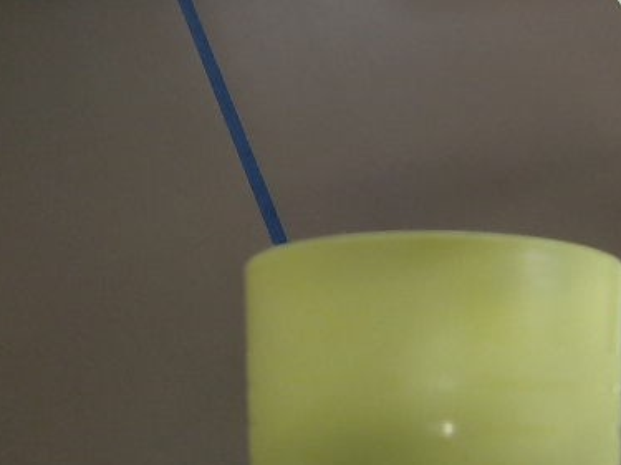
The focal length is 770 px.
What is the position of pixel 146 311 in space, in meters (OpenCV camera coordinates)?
(-0.092, 0.045, 0.442)

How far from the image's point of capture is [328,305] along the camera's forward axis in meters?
0.114

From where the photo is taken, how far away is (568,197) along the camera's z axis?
558 mm

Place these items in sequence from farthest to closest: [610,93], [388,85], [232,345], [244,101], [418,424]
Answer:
1. [610,93]
2. [388,85]
3. [244,101]
4. [232,345]
5. [418,424]

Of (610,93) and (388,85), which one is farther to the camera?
(610,93)

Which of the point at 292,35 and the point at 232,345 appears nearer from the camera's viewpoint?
the point at 232,345

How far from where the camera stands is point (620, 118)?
0.611 m

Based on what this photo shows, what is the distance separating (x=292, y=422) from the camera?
117 mm

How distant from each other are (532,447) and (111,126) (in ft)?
1.411

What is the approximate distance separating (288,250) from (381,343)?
0.023 meters

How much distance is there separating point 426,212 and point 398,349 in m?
0.419

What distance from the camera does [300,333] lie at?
117mm

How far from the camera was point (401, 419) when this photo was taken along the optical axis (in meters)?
0.107

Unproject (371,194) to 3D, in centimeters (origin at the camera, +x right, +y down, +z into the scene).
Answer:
(4.2, -2.6, 51.7)

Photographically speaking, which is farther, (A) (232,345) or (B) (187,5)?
(B) (187,5)

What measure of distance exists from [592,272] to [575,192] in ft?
1.550

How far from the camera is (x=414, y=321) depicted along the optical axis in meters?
0.108

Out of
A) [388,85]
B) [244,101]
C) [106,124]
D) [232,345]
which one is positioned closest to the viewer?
[232,345]

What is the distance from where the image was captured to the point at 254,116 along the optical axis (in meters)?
0.525

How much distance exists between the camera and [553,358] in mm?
109

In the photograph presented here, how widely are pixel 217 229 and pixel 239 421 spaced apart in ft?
0.391

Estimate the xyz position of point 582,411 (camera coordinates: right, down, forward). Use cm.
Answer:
(4.0, 2.6, 11.1)

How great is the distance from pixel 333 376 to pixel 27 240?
1.219 feet
